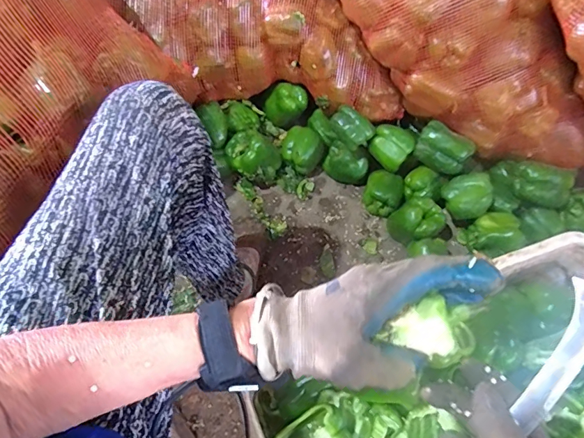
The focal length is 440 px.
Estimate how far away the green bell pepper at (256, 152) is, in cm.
89.8
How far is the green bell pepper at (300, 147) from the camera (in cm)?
93.6
